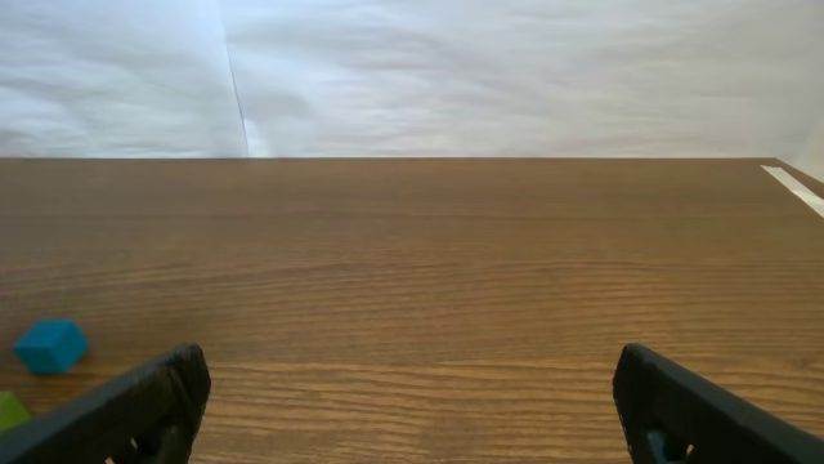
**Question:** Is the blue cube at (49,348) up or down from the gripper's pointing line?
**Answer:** You'd move down.

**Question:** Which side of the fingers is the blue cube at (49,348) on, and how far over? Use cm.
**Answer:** 25.5 centimetres to the left, more or less.

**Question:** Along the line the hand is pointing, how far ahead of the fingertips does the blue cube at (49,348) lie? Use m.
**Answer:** Around 0.143 metres to go.

